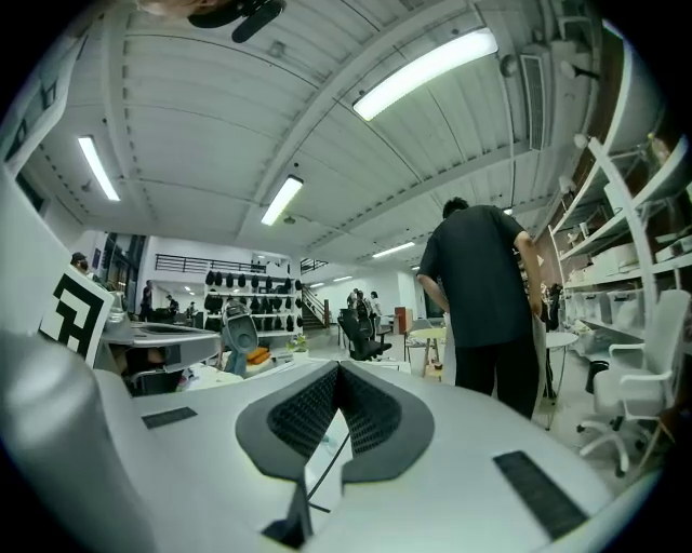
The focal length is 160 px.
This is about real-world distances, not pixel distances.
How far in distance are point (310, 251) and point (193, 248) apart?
504.9 cm

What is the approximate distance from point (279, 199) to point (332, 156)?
2.910 feet

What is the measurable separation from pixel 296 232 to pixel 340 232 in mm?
1033

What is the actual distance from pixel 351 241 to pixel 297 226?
5.007ft

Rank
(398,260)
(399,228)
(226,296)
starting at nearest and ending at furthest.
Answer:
(226,296), (399,228), (398,260)

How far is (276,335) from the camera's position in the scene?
310.9 cm

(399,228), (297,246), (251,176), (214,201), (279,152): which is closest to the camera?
(279,152)

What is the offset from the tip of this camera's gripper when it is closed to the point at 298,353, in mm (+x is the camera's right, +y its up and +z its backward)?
(-200, -300, -639)

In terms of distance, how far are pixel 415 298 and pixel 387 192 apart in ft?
12.536

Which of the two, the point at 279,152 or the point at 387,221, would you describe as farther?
the point at 387,221

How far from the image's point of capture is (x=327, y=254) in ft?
16.297

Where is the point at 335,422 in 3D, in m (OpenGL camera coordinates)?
(-0.014, -0.352, -0.331)

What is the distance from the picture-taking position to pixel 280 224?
10.717ft

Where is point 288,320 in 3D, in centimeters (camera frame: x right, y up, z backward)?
(-117.1, -85.0, -344.1)

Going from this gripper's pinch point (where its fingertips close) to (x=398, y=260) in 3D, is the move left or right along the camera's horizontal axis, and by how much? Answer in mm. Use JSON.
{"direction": "right", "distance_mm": 1834}

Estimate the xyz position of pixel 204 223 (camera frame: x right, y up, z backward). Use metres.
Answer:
(-2.831, 1.221, -2.692)

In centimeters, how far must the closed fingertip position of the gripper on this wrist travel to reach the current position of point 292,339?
75.1

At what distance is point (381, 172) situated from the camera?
2037mm

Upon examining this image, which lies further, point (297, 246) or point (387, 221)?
point (297, 246)

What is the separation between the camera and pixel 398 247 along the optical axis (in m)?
3.868

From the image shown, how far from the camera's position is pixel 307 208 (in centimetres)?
285.0

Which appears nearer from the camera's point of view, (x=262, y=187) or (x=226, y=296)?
(x=262, y=187)

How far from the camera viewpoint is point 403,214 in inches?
122.29

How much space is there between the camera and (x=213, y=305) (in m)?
2.429

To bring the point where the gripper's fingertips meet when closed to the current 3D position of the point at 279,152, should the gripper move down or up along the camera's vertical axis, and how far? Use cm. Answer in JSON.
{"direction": "up", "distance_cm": 143.9}

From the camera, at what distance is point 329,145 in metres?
1.586

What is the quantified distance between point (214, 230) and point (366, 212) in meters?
3.345
